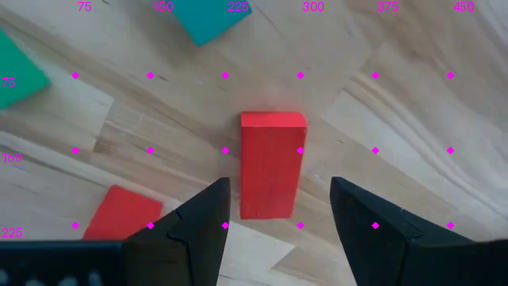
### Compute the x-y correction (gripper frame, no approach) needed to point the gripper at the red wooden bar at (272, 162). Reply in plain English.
The horizontal and vertical correction to target the red wooden bar at (272, 162) is 0.4 cm left and 0.3 cm up.

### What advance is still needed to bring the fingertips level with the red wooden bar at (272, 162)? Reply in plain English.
The forward offset of the red wooden bar at (272, 162) from the gripper's fingertips along the gripper's pointing direction is 1.9 cm.

